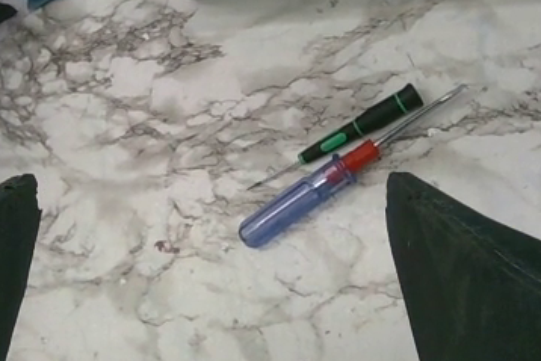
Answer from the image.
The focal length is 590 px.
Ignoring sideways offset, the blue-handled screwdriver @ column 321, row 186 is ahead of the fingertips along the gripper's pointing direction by 14.9 cm.
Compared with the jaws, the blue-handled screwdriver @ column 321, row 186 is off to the right.
